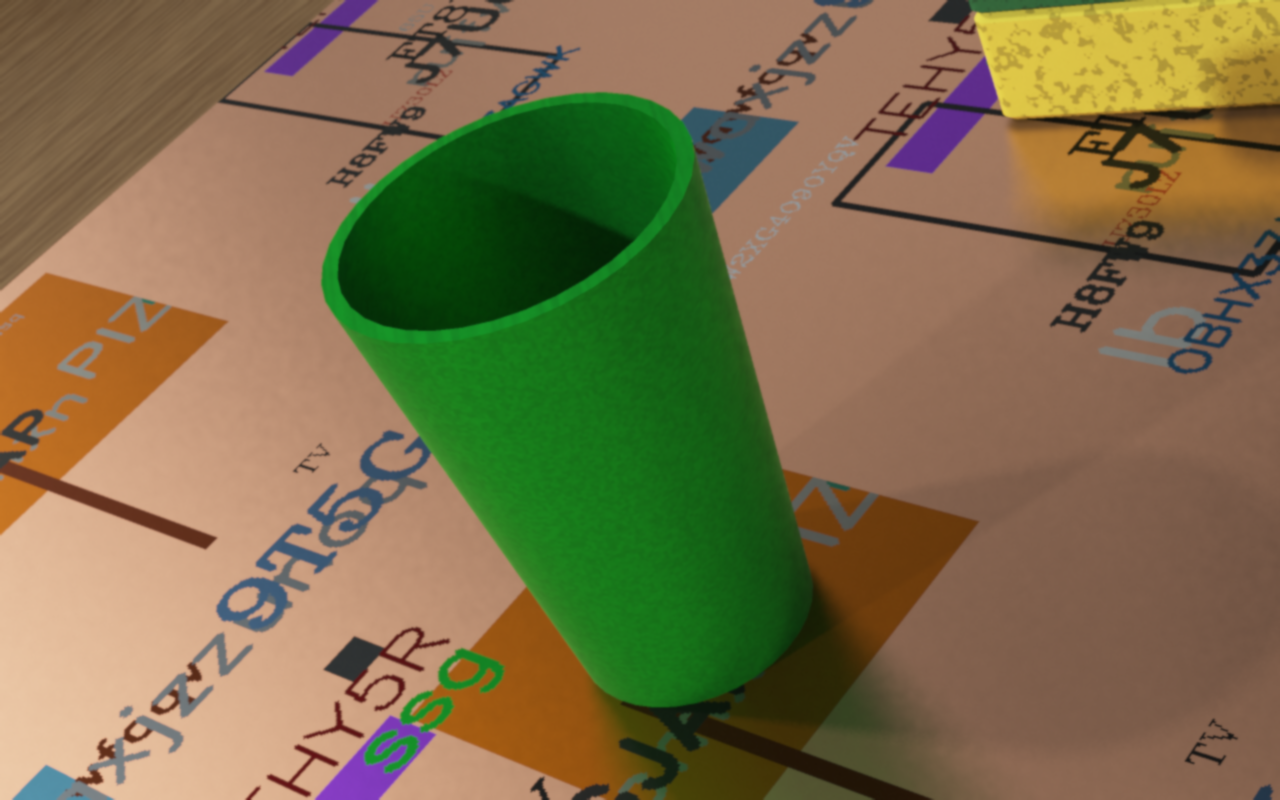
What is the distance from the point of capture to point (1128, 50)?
51.1 centimetres

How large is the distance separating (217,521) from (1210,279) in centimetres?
22.2

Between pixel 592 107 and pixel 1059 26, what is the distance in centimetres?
14.6

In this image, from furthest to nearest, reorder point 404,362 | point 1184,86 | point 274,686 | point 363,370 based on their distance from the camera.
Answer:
point 363,370 → point 1184,86 → point 274,686 → point 404,362

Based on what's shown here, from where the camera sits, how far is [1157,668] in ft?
1.312

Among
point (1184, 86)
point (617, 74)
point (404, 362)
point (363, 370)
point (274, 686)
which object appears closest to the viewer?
point (404, 362)

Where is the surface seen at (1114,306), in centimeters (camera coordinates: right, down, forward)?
(9.6, -1.9, 47.6)

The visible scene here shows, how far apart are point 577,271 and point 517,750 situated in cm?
9.0

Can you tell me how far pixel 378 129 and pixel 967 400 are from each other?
0.756ft

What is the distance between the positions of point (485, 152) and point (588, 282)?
61mm

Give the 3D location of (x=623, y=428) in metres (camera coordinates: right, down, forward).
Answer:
(-0.003, 0.005, 0.385)

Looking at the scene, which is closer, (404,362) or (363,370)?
(404,362)

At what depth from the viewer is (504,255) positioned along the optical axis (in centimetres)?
42.9

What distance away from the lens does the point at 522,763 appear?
1.429 ft

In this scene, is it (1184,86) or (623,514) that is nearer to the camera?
(623,514)

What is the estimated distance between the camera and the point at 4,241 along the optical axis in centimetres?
257.4

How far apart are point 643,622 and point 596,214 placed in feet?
0.242

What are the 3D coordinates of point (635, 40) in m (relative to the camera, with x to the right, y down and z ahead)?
(-0.001, -0.096, 0.629)

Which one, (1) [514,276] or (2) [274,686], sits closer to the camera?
(1) [514,276]

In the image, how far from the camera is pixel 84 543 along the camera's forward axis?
1.770ft

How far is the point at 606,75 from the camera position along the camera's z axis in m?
0.620

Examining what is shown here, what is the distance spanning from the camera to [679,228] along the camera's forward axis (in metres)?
0.377

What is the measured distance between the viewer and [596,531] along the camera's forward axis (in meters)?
0.399
